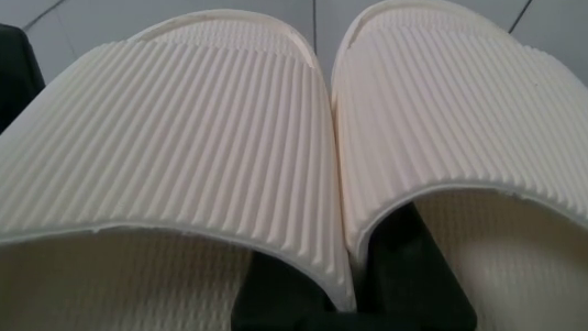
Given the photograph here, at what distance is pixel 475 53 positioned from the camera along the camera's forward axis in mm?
116

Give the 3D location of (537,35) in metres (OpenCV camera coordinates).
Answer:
(0.180, -0.096, 0.253)

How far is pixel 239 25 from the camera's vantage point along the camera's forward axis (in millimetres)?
162

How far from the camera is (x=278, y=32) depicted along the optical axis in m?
0.162

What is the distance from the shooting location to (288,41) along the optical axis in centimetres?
16.0

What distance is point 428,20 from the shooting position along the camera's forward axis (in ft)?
0.513

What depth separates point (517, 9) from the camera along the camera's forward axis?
259 millimetres

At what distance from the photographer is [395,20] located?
0.514 feet

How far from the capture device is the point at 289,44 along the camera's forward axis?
15.8cm

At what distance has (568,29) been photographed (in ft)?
0.762
